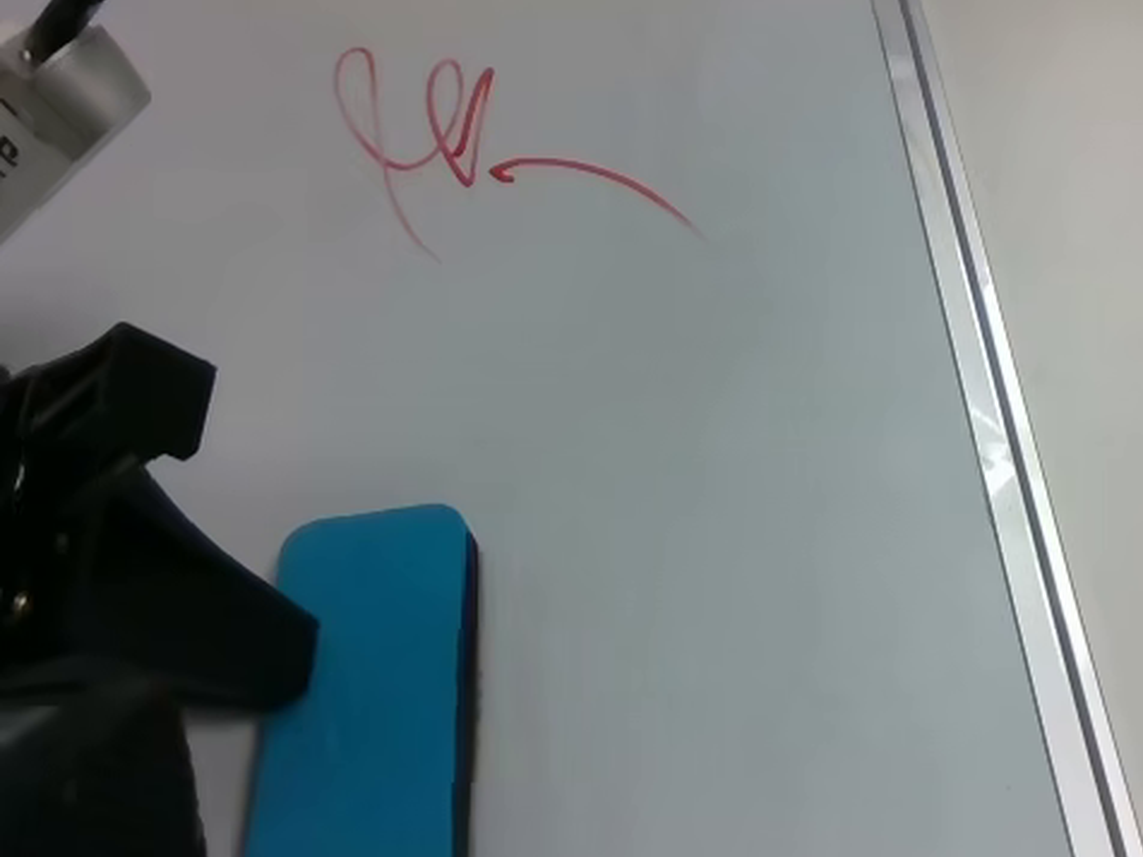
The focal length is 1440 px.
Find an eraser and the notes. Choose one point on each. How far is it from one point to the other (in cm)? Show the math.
Eraser: at (361, 730), depth ≈ 38.7 cm
Notes: at (483, 147), depth ≈ 53.0 cm
Offset across the image ≈ 18.5 cm
Depth offset = 53.0 − 38.7 = 14.3 cm
Total distance = √(offset across the image² + depth offset²) = √(18.5² + 14.3²) = 23.4 cm
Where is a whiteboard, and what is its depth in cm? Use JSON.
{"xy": [769, 462], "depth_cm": 45.2}
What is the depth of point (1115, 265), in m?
0.51
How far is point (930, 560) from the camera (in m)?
0.43
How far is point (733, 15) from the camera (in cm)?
57.4
